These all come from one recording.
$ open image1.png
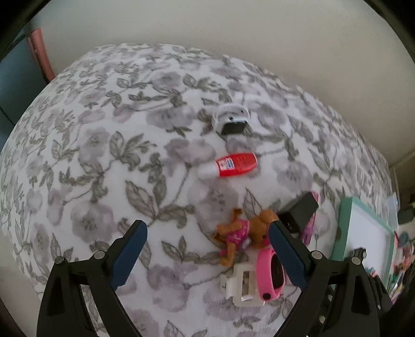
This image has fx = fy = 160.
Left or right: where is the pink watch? Right.
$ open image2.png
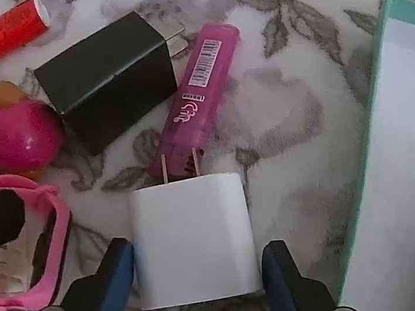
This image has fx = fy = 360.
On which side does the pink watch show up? Left.
